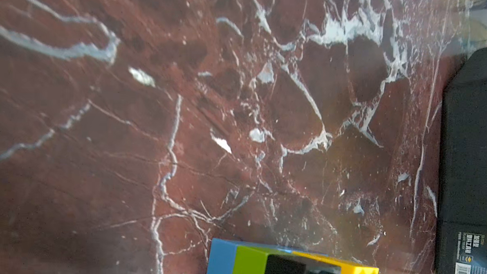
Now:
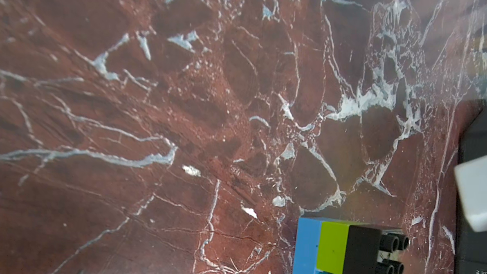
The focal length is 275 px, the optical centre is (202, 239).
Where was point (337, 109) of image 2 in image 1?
[321, 31]
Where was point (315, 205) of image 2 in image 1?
[298, 146]
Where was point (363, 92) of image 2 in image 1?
[349, 16]
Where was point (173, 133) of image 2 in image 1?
[112, 18]
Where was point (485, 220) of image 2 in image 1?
moved
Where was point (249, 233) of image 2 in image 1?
[222, 171]
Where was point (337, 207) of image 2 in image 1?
[322, 151]
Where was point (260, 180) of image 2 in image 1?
[233, 105]
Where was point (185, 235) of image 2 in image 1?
[138, 164]
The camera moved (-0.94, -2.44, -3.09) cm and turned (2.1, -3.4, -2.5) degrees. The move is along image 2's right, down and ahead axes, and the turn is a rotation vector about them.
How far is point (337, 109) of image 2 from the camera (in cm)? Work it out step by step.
Match in image 1: (321, 31)
Lens distortion: small, but non-square pixels can throw off triangulation
Depth ~ 21.0 cm
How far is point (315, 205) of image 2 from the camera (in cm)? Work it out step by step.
Match in image 1: (298, 146)
Lens distortion: small, but non-square pixels can throw off triangulation
Depth ~ 21.4 cm
